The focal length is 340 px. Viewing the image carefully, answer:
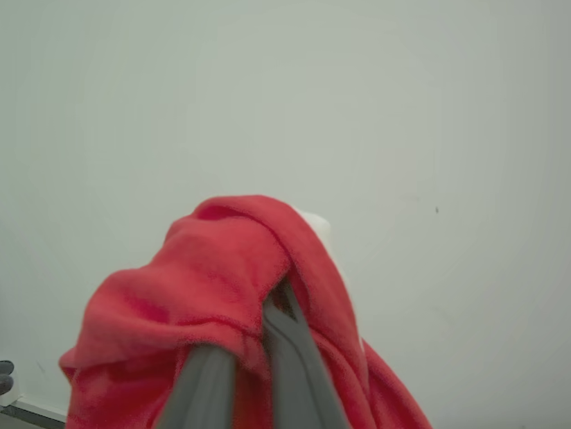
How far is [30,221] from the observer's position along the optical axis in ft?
2.397

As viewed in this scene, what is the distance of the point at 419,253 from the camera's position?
527mm

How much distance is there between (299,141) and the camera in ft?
1.817

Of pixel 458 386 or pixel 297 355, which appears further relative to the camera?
pixel 458 386

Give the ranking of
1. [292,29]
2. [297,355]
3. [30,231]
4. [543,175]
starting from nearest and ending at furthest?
1. [297,355]
2. [543,175]
3. [292,29]
4. [30,231]

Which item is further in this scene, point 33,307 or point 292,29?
point 33,307

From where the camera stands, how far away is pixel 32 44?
658 millimetres

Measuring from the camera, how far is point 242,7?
1.787 feet

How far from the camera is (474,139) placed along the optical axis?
491 millimetres

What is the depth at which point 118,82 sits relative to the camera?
623 millimetres

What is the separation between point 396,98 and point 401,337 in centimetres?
36.8

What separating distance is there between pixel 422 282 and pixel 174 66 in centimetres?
54.0

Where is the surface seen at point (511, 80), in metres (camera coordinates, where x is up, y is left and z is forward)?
(0.173, -0.294, 0.470)

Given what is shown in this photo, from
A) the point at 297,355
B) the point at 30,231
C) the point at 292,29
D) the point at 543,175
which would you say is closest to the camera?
the point at 297,355

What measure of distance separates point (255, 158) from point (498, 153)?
0.353 m

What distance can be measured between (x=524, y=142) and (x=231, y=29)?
456 mm

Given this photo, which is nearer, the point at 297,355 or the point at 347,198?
the point at 297,355

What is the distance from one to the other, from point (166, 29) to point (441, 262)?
0.584 meters

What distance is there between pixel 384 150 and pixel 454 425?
1.521ft

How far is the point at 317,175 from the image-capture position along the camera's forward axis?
55.3cm

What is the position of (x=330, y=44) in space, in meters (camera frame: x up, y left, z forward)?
(0.248, -0.063, 0.521)

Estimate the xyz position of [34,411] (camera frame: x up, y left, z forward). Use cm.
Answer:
(-52.5, 67.3, 79.9)

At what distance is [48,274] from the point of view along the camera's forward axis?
736mm
